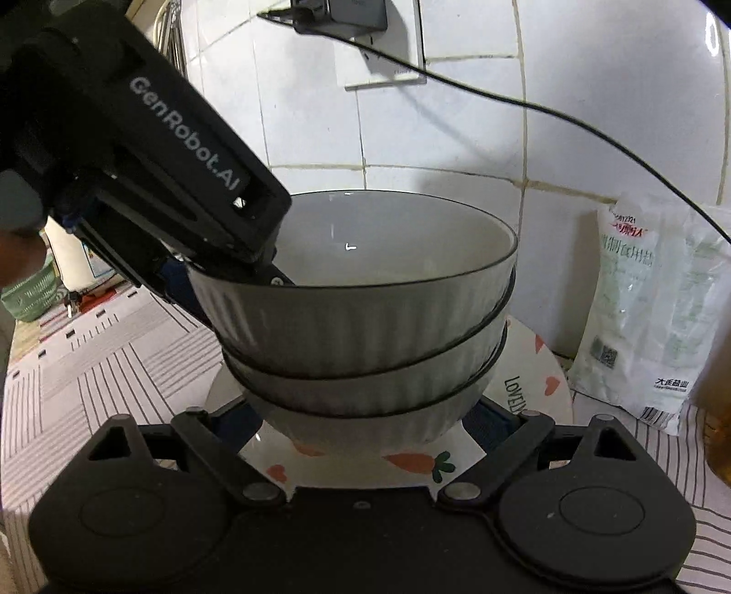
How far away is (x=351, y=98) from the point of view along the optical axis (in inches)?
10.45

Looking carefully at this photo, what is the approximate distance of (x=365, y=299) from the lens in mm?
64

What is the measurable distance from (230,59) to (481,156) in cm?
34.4

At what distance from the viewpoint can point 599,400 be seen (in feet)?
0.67

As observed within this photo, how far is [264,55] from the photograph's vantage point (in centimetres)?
28.8

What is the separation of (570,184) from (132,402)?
0.40 meters

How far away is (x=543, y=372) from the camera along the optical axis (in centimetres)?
18.1

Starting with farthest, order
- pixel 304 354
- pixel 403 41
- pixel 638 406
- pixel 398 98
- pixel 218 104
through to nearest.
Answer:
pixel 218 104 > pixel 398 98 > pixel 403 41 > pixel 638 406 > pixel 304 354

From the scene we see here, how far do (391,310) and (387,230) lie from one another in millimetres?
97

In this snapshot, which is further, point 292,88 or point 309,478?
point 292,88

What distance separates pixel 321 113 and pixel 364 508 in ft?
1.11

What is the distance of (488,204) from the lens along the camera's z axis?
0.24m

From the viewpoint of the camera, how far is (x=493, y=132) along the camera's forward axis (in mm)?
209

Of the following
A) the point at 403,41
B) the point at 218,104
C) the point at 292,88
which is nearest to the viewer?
the point at 403,41

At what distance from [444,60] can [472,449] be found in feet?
0.87

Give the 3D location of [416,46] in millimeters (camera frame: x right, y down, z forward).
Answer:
(42, -206, 197)

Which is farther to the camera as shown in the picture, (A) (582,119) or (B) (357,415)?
(A) (582,119)

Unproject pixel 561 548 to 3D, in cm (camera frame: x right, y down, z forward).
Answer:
(3.1, 3.6, 3.7)

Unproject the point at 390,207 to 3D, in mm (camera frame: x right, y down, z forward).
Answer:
(13, -51, 151)

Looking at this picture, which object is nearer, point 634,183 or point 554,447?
point 554,447

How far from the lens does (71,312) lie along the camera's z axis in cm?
39.9

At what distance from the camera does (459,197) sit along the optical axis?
25.8 centimetres
